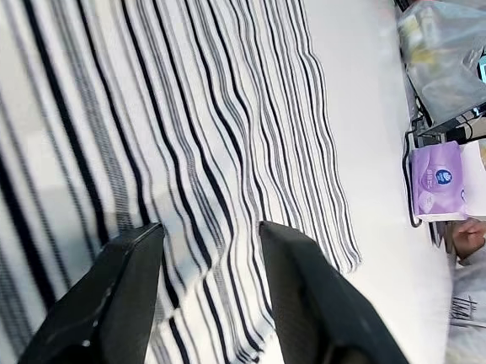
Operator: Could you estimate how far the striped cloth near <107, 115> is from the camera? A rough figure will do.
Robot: Looks like 10 centimeters.
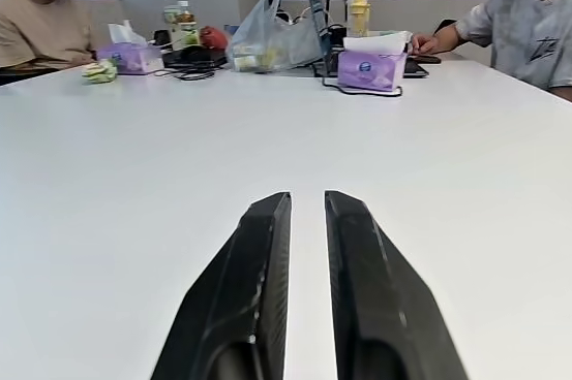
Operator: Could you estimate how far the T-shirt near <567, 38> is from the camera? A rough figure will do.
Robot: Looks like 78 centimeters.
